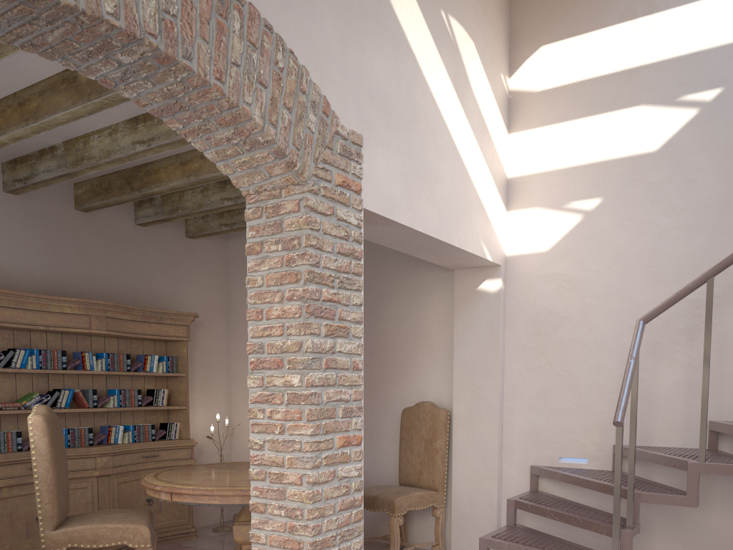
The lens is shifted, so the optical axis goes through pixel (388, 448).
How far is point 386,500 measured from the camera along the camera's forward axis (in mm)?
4778

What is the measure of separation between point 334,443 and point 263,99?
1505 millimetres

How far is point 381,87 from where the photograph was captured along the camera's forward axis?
3.35 meters

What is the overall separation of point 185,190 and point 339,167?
8.39 feet

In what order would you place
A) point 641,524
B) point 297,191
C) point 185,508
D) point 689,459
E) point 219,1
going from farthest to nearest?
1. point 185,508
2. point 641,524
3. point 689,459
4. point 297,191
5. point 219,1

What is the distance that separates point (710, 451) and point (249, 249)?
300 centimetres

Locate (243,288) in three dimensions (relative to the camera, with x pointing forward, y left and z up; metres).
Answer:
(6.29, 1.41, 1.55)

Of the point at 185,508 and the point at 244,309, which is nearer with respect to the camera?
the point at 185,508

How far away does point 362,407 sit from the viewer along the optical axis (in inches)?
131

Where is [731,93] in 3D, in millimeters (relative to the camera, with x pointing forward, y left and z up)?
(3992, -2113, 2183)

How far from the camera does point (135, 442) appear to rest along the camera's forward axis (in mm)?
5354

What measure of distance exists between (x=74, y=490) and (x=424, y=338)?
2923 millimetres

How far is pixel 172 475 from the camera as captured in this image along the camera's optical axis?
14.5ft

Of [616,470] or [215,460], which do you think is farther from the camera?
[215,460]

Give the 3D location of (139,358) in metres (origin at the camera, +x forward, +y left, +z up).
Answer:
(5.42, 2.08, 0.75)

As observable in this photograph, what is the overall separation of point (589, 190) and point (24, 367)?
4.12 m

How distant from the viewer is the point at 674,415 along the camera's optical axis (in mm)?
4306

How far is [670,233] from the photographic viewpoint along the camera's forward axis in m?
4.24

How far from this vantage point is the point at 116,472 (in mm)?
5048

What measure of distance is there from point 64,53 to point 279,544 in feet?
6.96

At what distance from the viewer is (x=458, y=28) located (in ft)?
13.2

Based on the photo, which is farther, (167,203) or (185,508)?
(185,508)

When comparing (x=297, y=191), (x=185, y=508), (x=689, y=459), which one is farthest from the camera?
(x=185, y=508)
